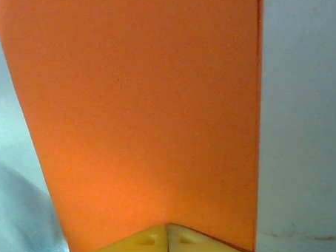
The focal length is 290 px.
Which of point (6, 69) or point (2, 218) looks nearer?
point (6, 69)

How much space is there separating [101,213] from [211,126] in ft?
0.226

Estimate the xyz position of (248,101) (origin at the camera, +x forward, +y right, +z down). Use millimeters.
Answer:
(61, 17, -5)

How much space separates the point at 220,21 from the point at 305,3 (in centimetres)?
1.6

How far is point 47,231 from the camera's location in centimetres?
16.3

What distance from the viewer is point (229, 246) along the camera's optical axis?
76 millimetres

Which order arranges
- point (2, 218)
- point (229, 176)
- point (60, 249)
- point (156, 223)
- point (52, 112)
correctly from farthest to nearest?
point (2, 218), point (60, 249), point (52, 112), point (156, 223), point (229, 176)

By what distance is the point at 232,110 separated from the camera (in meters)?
0.064

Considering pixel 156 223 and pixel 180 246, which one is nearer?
pixel 180 246

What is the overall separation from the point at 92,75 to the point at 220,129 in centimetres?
4.7

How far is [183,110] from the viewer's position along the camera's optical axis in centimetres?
7.3

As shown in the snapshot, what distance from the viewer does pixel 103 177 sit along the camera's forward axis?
0.107 m

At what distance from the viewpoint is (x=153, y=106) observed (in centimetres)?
8.0

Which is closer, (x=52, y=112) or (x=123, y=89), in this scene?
(x=123, y=89)

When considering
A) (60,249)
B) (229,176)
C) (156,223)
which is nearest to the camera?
(229,176)

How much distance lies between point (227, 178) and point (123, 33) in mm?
47

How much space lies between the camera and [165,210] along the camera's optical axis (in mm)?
90

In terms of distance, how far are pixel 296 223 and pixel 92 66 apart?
7.2 cm

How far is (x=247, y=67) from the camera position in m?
0.059

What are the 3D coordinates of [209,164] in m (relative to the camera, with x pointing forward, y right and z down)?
(0.073, 0.011, 0.010)

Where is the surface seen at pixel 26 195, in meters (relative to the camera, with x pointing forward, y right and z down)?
(0.167, -0.083, 0.041)

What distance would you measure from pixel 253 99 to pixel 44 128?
96 mm

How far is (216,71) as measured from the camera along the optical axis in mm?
64
